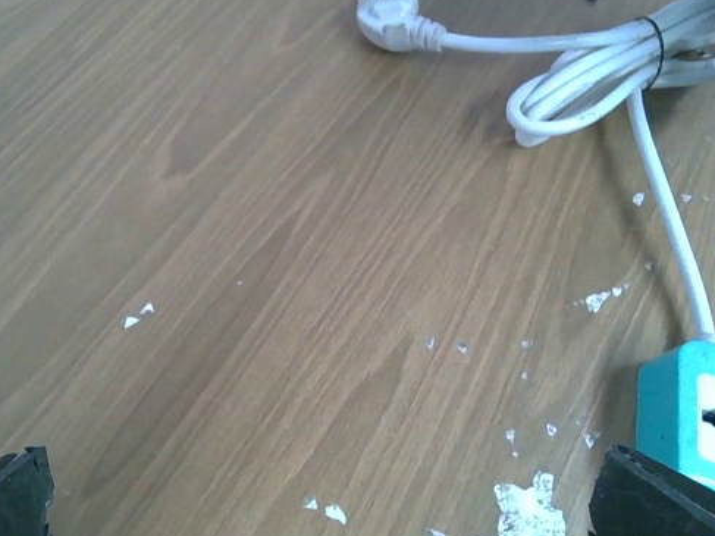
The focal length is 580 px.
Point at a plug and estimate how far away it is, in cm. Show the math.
Position in the image: (392, 24)
Opposite edges: (373, 43), (418, 7)
Size in pixels = √((418 - 373)² + (43 - 7)²) = 58 px
Real size ≈ 3.1 cm
Depth = focal length × real size / size in pixels = 580 × 3.1 / 58 = 31.0 cm
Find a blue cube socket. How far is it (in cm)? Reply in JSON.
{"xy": [712, 400], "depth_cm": 22.0}
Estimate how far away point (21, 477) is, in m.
0.087
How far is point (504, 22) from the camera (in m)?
0.349
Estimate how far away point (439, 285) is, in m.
0.274
